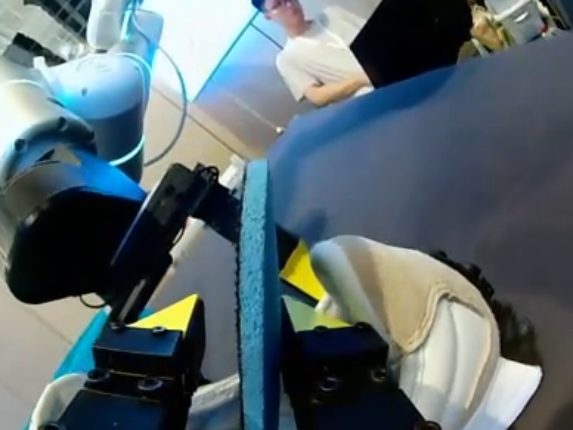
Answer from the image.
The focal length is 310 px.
[INFO] 3D dist point <397, 135> to point <467, 321>: 322 millimetres
[INFO] camera depth of point <169, 11>: 1457 millimetres
[INFO] point <58, 312> camera range: 1892 millimetres
